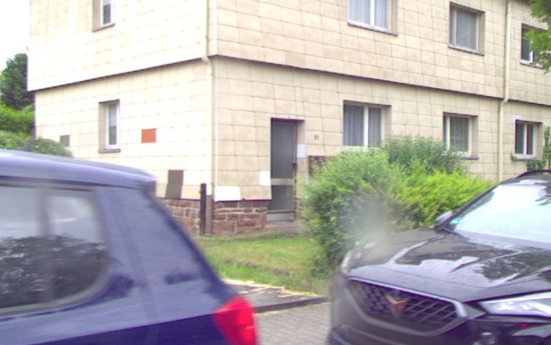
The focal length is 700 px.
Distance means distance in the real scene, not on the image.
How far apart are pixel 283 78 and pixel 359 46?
225cm

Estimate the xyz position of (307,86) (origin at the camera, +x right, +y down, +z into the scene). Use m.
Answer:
(0.65, -1.68, 14.32)

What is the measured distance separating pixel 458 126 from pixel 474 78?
1.39 m

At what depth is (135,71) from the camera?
1487 cm

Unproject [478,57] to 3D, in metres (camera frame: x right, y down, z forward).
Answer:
(5.26, -2.87, 18.27)

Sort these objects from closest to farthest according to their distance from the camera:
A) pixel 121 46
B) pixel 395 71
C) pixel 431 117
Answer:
pixel 121 46 < pixel 395 71 < pixel 431 117

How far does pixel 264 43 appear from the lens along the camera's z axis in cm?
1333

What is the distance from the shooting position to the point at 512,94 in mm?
19426

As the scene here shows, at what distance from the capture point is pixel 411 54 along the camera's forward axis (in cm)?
1639

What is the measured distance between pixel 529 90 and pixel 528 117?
2.77ft

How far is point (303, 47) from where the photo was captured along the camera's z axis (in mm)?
14060

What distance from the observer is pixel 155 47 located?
14025 mm

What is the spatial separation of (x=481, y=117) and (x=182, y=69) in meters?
8.89

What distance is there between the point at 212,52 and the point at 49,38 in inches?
264

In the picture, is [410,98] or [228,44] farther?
[410,98]

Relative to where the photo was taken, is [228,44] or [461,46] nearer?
[228,44]

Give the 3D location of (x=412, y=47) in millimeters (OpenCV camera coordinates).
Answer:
(3171, -2799, 16375)

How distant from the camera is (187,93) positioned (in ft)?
44.3

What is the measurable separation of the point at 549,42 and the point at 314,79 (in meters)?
5.51

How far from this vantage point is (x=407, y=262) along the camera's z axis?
4342mm

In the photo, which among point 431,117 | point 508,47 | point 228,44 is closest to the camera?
point 228,44

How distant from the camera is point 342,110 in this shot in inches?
591

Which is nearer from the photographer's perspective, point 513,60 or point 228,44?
point 228,44
